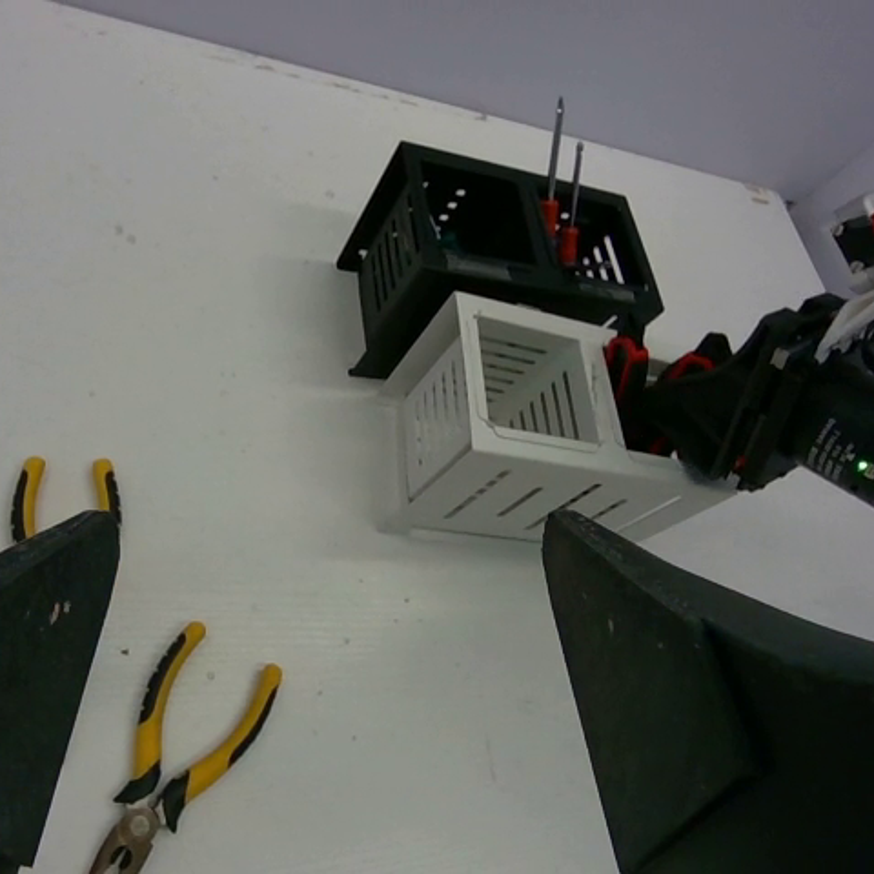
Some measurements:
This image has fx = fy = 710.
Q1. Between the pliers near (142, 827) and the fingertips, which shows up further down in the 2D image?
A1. the pliers near (142, 827)

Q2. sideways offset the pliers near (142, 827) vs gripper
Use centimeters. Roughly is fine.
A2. 10 to the left

